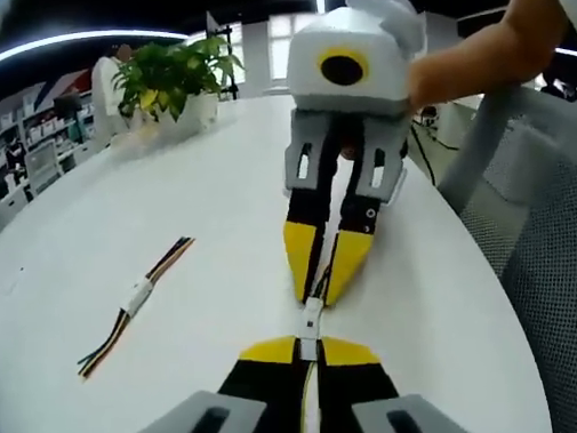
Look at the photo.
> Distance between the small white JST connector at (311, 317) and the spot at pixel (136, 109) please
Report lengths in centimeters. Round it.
It's about 84 cm.
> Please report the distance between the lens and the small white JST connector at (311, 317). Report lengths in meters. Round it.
Its depth is about 0.13 m.
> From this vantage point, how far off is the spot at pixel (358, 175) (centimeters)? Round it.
Around 15 cm.
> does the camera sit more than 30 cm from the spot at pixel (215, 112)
Yes.
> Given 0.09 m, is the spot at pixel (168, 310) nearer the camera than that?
No.
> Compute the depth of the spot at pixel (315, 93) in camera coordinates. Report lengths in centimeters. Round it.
I'd estimate 14 cm.
